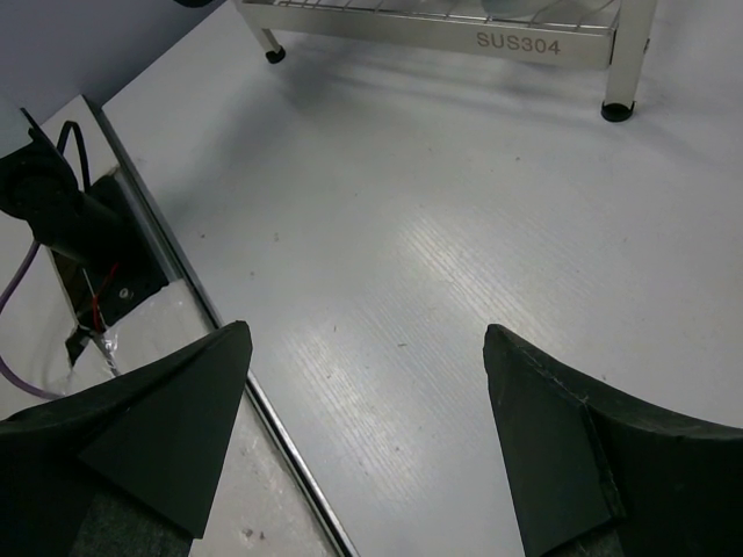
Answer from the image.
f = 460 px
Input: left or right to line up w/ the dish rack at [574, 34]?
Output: Right.
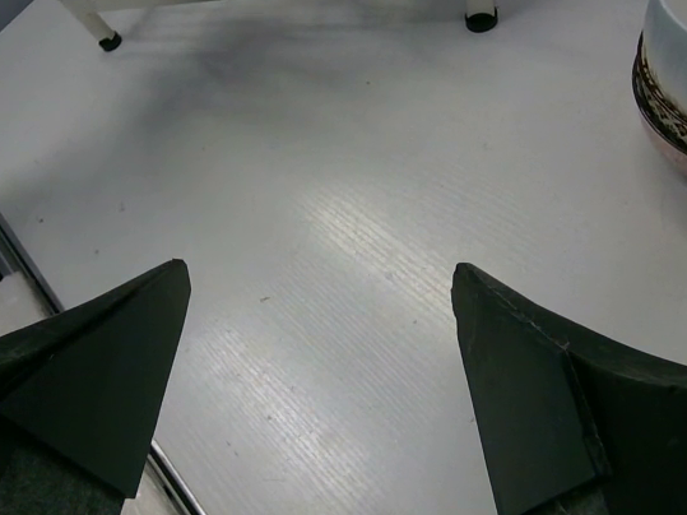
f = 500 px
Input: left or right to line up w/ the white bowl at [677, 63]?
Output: Right.
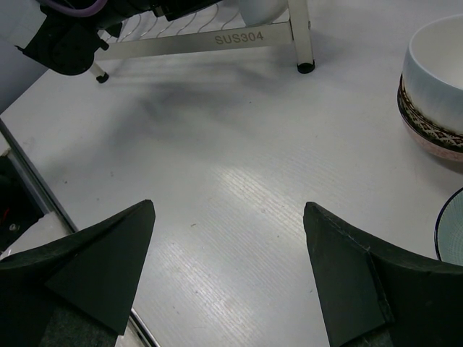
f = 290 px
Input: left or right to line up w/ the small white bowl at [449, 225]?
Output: Right.
